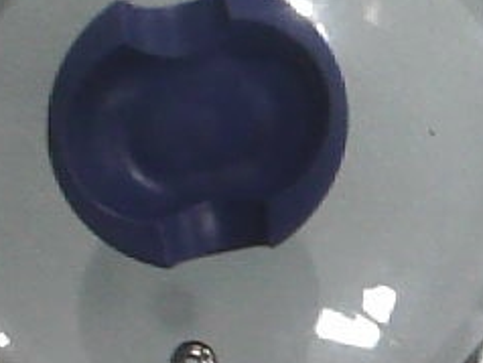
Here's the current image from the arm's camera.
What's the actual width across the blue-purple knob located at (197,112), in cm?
6.1 centimetres

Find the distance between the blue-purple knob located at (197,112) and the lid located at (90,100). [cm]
2.2 centimetres

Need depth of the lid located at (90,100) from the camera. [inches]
8.1 inches

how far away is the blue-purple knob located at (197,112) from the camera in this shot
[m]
0.209 metres

